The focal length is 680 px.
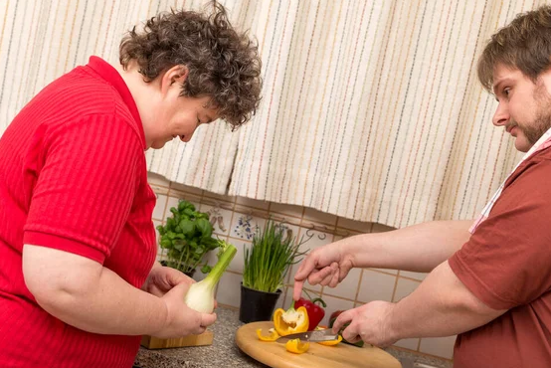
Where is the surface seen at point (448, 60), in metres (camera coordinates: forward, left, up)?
(2.03, -0.51, 0.37)

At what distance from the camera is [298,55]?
207cm

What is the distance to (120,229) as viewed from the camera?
106 centimetres

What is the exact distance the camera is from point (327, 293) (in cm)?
216

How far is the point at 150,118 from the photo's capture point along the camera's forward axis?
1.20m

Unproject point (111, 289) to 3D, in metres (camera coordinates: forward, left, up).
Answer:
(1.06, 0.25, -0.16)

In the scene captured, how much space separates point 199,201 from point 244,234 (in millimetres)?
179

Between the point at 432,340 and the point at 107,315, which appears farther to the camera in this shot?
the point at 432,340

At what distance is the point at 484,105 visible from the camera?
203cm

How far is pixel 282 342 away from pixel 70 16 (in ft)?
3.88

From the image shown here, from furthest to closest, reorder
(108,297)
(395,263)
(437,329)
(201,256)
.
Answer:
(201,256), (395,263), (437,329), (108,297)

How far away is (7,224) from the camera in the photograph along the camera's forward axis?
3.62 feet

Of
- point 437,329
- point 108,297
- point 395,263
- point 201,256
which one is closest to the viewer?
point 108,297

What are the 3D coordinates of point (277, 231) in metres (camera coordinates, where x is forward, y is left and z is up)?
(2.15, -0.01, -0.15)

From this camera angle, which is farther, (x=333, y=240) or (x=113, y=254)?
(x=333, y=240)

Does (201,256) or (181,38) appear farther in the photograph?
(201,256)

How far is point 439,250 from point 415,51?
0.68 m

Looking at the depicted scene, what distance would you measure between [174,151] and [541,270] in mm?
1250

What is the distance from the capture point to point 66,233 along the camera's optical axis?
3.20ft

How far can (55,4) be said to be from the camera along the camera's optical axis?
2.08 meters

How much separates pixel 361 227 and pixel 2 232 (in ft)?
4.16

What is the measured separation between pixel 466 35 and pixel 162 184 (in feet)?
3.43

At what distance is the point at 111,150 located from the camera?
102 cm
